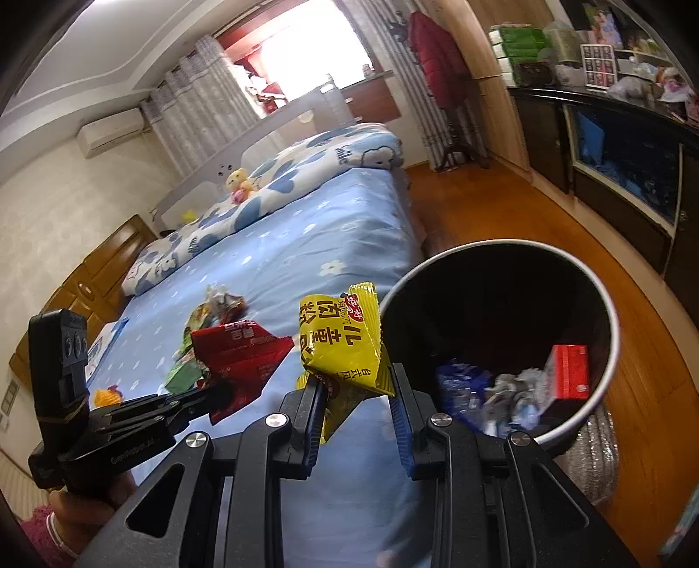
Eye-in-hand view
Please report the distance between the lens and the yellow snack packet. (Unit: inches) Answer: About 3.9 inches.
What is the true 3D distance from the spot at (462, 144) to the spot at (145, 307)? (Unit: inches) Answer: About 97.0 inches.
